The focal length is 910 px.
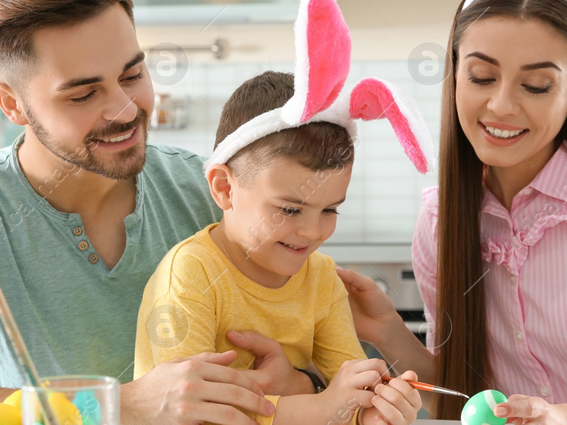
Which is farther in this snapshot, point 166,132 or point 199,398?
point 166,132

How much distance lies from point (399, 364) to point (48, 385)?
0.86m

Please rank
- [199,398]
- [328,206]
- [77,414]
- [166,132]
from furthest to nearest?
[166,132] > [328,206] > [199,398] > [77,414]

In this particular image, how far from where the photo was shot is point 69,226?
1.47 meters

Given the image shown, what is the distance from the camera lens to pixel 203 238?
133cm

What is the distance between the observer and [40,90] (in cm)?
143

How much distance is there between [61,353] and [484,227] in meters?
0.75

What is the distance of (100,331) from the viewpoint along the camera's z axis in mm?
1452

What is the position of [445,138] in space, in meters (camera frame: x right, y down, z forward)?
(0.28, -0.13, 1.57)

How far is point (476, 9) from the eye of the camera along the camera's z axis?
1.48m

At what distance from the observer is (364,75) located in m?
3.35

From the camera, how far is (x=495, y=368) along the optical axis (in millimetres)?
1544

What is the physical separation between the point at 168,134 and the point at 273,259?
7.31ft

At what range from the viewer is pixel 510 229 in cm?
156

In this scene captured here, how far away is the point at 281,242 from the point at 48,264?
1.34 feet

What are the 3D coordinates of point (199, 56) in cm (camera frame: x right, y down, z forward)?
(-32, -59, 344)

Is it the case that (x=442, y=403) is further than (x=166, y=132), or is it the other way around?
(x=166, y=132)

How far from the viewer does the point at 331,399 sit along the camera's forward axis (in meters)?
1.10

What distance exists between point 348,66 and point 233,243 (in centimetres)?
31

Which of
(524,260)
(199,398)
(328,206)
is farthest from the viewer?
(524,260)

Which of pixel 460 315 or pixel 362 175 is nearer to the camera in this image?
pixel 460 315

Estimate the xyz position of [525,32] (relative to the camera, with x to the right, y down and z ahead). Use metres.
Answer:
(0.38, -0.28, 1.42)

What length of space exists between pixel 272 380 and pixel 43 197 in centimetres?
53
